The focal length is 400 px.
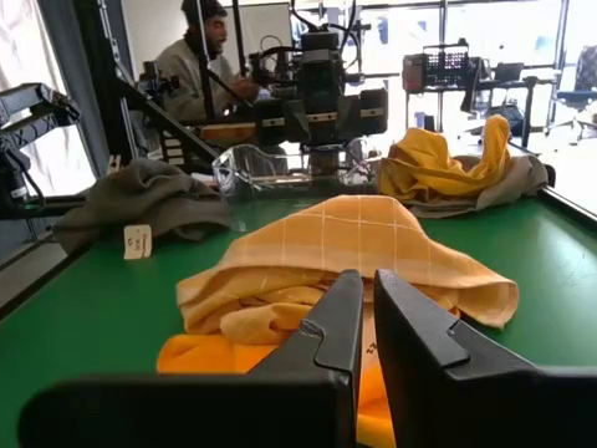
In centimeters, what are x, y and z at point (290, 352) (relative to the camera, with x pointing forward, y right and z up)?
(6.4, -0.1, -2.0)

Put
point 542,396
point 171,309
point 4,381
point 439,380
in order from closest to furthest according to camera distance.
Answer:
point 542,396, point 439,380, point 4,381, point 171,309

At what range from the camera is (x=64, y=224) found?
0.653 meters

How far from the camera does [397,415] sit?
8.3 cm

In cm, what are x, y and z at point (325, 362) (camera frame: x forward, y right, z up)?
(6.0, 0.4, -2.1)

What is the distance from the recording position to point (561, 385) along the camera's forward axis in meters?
0.034

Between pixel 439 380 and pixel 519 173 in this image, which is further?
pixel 519 173

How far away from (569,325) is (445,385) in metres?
0.381

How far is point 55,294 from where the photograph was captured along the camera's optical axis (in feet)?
1.697

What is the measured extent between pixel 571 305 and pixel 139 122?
764 mm

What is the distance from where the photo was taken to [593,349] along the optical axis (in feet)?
1.051

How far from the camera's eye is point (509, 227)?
22.50 inches

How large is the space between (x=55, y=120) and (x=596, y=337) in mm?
951

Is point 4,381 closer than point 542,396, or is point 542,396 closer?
point 542,396

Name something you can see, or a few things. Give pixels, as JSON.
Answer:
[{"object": "person", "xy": [209, 62]}]

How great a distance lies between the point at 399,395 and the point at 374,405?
8.52 inches

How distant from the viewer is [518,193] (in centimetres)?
65.4

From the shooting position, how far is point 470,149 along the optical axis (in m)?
0.758
